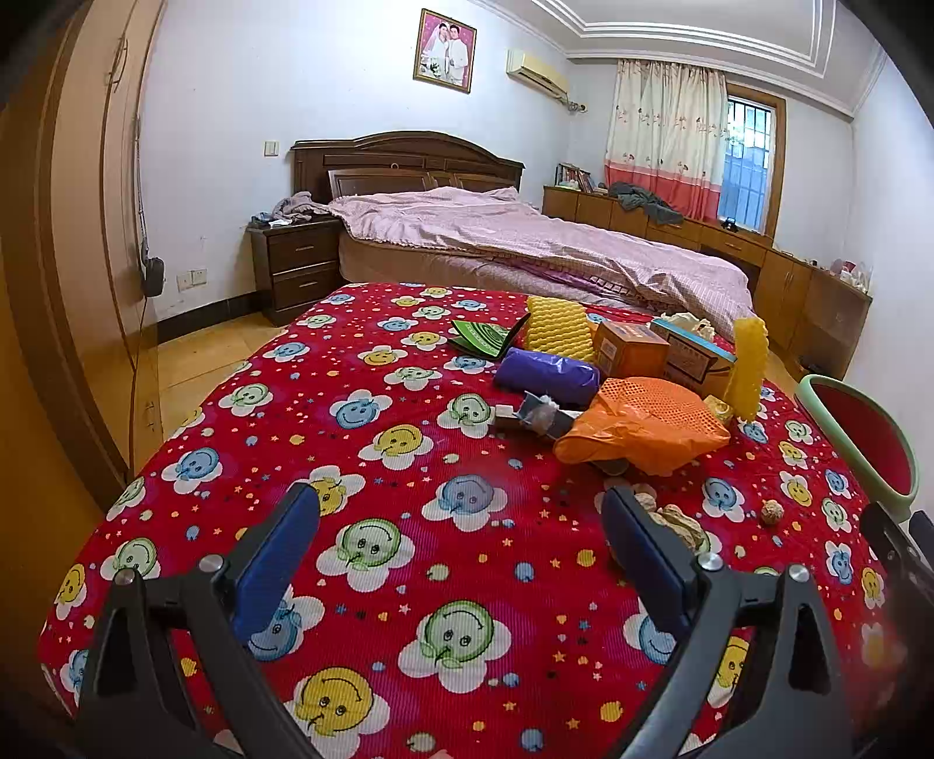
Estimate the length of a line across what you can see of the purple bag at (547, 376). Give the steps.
True size ≈ 7.2 cm
Endpoints: (500, 365), (598, 389)
Size in pixels = √((598 − 500)² + (389 − 365)²) = 101 px
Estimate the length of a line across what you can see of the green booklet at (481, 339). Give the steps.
True size ≈ 5.9 cm
Endpoints: (452, 342), (516, 336)
Size in pixels = √((516 − 452)² + (342 − 336)²) = 64 px
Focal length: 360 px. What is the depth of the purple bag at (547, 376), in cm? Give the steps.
Depth = focal length × true size / size in pixels = 360 × 7.2 / 101 = 25.7 cm
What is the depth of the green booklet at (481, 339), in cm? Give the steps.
Depth = focal length × true size / size in pixels = 360 × 5.9 / 64 = 33.2 cm
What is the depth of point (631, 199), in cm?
272.3
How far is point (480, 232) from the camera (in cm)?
132.8
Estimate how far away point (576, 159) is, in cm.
322.5
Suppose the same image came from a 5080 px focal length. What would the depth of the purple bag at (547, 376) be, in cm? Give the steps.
Depth = focal length × true size / size in pixels = 5080 × 7.2 / 101 = 362.1 cm
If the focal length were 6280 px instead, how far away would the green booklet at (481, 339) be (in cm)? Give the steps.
Depth = focal length × true size / size in pixels = 6280 × 5.9 / 64 = 578.9 cm
